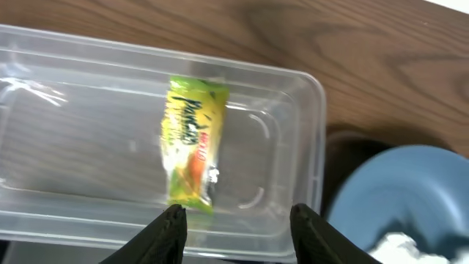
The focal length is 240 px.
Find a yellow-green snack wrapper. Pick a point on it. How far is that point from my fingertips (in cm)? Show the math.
Where the fingertips would meet: pixel (233, 216), depth ~ 9.5 cm
Yellow-green snack wrapper: pixel (192, 143), depth ~ 19.9 cm
Ahead = object depth - fingertip depth = 19.9 - 9.5 = 10.4 cm
Right of the fingertips ~ -3.6 cm
Down from the fingertips ~ -2.5 cm
Distance = sqrt(ahead**2 + right**2 + down**2) = sqrt(10.4**2 + (-3.6)**2 + (-2.5)**2) = 11.3 cm
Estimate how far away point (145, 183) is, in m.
0.247
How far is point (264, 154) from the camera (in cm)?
26.4
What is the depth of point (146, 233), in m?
0.068
